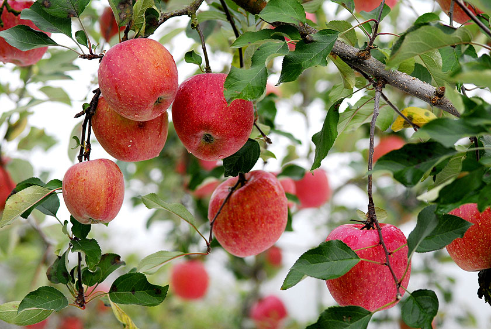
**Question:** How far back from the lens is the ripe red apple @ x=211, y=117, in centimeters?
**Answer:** Maybe 69 centimeters.

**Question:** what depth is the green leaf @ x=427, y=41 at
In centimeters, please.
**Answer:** It's roughly 58 centimeters from the lens.

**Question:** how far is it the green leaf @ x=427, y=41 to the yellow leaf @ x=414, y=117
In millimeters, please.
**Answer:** Looks like 153 millimeters.

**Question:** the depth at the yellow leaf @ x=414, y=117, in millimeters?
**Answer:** Roughly 715 millimeters from the viewpoint.

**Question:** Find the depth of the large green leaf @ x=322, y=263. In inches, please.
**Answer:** That's 24 inches.

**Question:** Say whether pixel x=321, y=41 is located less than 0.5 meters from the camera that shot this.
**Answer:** No

